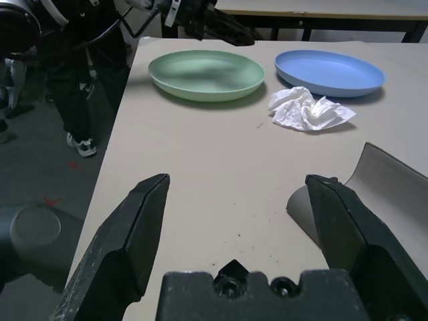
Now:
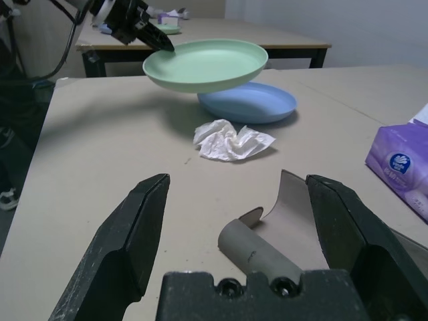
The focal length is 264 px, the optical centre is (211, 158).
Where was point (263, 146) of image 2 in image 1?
[342, 119]
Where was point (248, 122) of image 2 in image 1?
[328, 94]
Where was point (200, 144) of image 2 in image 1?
[275, 110]
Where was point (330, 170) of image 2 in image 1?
[417, 155]
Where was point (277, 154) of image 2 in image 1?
[356, 131]
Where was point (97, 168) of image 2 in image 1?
[175, 121]
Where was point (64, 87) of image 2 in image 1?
[145, 46]
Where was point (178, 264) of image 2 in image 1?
[246, 217]
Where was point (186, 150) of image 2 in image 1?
[260, 114]
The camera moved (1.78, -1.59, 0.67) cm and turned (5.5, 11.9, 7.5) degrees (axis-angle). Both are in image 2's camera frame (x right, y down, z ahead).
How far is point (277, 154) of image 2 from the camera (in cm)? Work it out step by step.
Same point in image 1: (356, 131)
Lens distortion: small
Without the rotation = (356, 131) rotated by (-5.5, -11.9, -7.5) degrees = (288, 144)
Disparity in x = 288 - 277 = 11 px
Pixels from centre = 288 - 211 = 77 px
Depth = (focal length * move right - pixels from centre * move ahead) / disparity = (264 * 1.78 - 77 * 0.67) / 11 = (469.92 - 51.59) / 11 = 418.33 / 11 = 38.0 cm
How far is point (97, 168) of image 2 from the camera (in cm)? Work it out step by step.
Same point in image 1: (175, 121)
Lens distortion: small
Without the rotation = (175, 121) rotated by (-5.5, -11.9, -7.5) degrees = (114, 154)
Disparity in x = 114 - 97 = 17 px
Pixels from centre = 114 - 211 = -97 px
Depth = (focal length * move right - pixels from centre * move ahead) / disparity = (264 * 1.78 - (-97) * 0.67) / 17 = (469.92 - (-64.99)) / 17 = 534.91 / 17 = 31.5 cm
